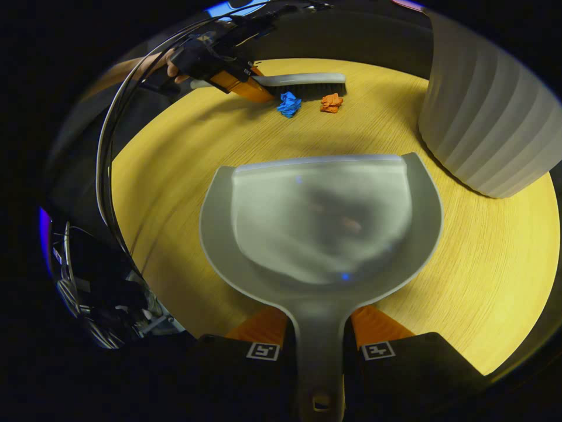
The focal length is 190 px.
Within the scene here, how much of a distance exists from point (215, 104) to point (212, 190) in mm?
336

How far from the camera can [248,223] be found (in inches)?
7.26

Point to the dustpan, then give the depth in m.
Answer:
(320, 223), 0.163 m

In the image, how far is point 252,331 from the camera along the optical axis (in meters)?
0.09

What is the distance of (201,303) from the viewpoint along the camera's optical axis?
167 millimetres

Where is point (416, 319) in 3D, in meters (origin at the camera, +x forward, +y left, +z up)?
(0.099, -0.106, -0.104)

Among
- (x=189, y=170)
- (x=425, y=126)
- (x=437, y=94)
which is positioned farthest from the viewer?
(x=189, y=170)

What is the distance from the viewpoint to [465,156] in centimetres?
10.1

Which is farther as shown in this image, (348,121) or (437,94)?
(348,121)

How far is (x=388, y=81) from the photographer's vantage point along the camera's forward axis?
250 mm

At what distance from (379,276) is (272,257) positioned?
0.306ft

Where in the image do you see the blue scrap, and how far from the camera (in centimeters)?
[289, 104], 22.8 centimeters

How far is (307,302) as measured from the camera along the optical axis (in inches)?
4.38

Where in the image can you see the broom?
(305, 83)

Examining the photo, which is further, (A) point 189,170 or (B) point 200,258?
(A) point 189,170

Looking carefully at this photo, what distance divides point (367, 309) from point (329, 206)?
4.15 inches

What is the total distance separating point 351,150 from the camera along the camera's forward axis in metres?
0.19

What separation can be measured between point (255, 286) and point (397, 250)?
11.9cm

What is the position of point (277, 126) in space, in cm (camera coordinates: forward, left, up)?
(24.6, 1.0, 13.6)

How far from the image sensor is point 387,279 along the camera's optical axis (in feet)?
0.35
